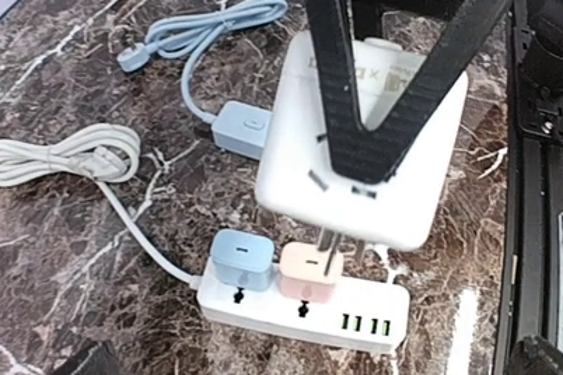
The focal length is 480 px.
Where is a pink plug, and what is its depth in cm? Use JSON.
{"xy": [303, 263], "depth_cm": 31.8}
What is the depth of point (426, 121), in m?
0.122
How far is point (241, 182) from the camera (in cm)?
44.4
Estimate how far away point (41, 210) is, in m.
0.406
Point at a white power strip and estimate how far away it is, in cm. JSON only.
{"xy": [366, 312], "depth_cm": 33.6}
